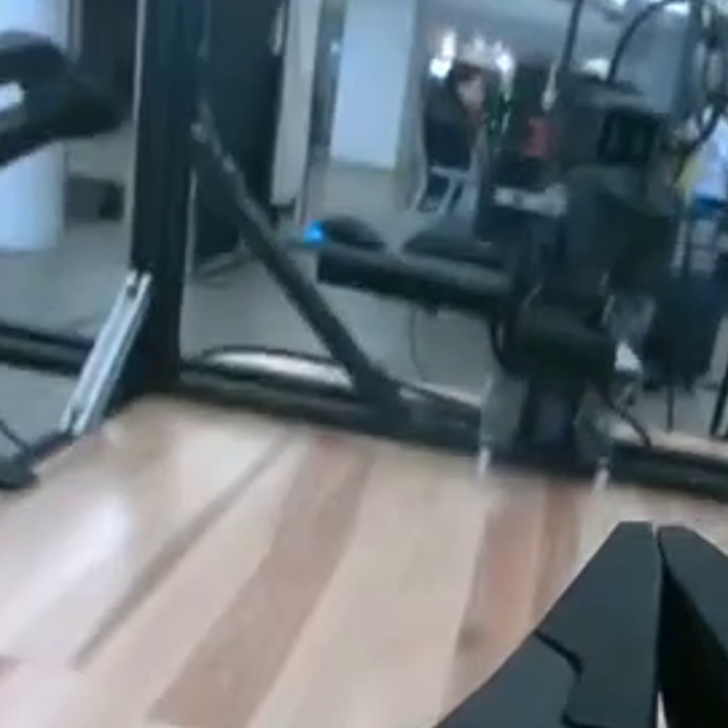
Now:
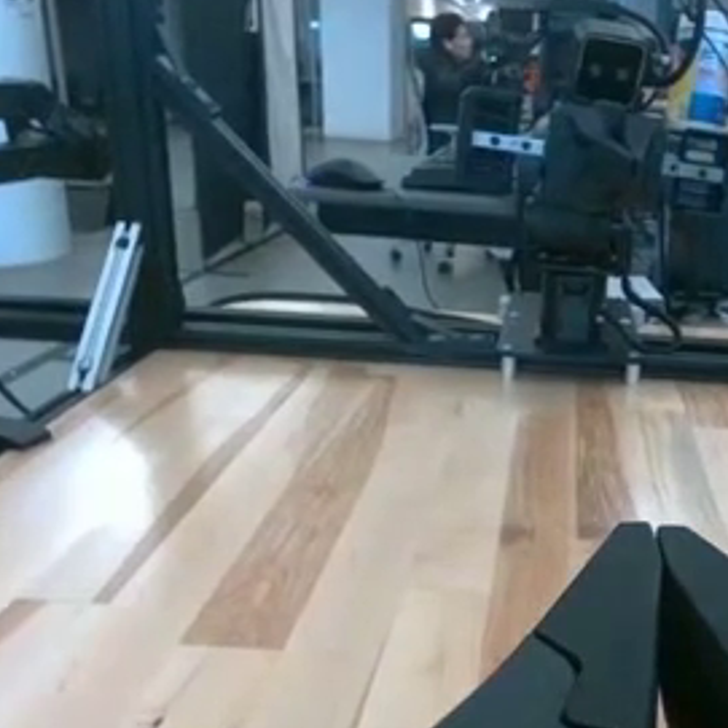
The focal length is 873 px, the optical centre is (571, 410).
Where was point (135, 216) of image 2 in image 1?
[148, 265]
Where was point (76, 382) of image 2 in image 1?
[67, 424]
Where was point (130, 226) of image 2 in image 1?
[142, 276]
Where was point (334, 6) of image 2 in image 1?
[357, 34]
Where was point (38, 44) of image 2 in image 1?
[61, 27]
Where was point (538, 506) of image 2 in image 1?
[497, 612]
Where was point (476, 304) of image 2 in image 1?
[459, 377]
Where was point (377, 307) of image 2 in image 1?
[365, 381]
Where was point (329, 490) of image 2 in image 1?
[299, 569]
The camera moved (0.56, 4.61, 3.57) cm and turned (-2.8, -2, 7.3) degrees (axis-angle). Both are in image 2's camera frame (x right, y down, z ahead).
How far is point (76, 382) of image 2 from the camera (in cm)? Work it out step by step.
In image 1: (67, 424)
Lens distortion: small
With the camera's turn undone = (67, 424) rotated by (2.8, 2, -7.3) degrees = (110, 442)
Disparity in y = 442 - 382 = 60 px
Pixels from centre = 442 - 410 = 32 px
Depth = (focal length * move down - pixels from centre * move ahead) / disparity = (873 * 4.61 - 32 * 3.57) / 60 = (4024.53 - 114.24) / 60 = 3910.29 / 60 = 65.2 cm
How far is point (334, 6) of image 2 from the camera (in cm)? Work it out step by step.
In image 1: (357, 34)
Lens distortion: small
With the camera's turn undone = (357, 34) rotated by (2.8, 2, -7.3) degrees = (336, 15)
Disparity in y = 15 - 6 = 9 px, too small to triangulate
Depth by eye: about 359.7 cm
